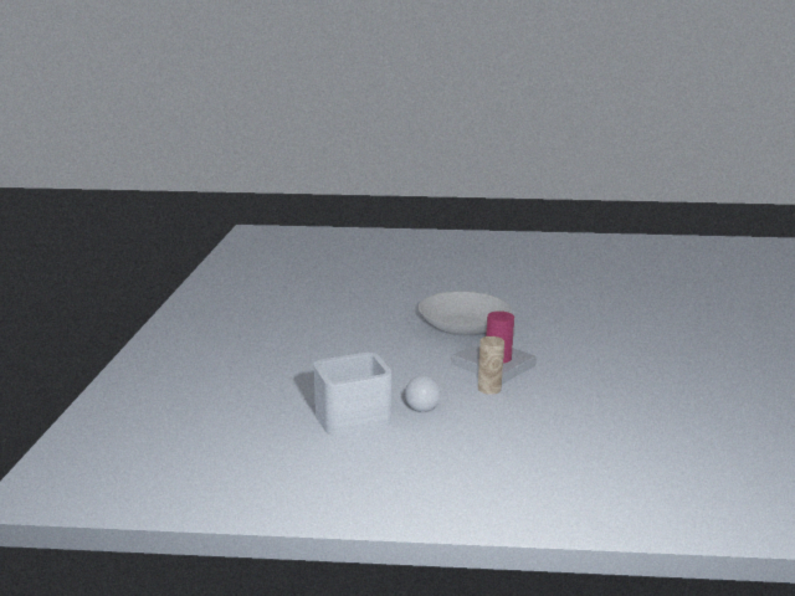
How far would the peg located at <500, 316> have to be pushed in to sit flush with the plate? About 2.4 inches
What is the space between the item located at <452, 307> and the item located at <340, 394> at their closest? About 7.8 inches
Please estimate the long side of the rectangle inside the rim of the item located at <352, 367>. About 2.6 inches
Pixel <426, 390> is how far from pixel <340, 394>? About 4.3 inches
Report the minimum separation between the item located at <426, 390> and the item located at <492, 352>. About 2.6 inches
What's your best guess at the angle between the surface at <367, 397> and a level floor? About 90°
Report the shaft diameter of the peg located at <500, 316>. About 1.4 inches
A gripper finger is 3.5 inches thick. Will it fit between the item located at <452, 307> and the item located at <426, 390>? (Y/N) Y
